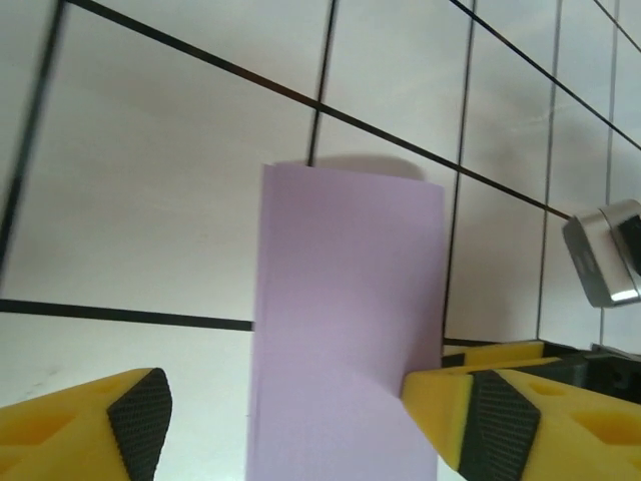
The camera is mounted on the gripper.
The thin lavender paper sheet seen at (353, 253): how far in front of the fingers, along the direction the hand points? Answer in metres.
Roughly 0.097m ahead of the tips.

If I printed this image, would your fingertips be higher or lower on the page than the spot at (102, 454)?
The fingertips are higher in the image.

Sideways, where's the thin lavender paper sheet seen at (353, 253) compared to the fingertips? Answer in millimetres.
14mm right, approximately.

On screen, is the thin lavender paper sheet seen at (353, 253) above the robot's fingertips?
Yes.

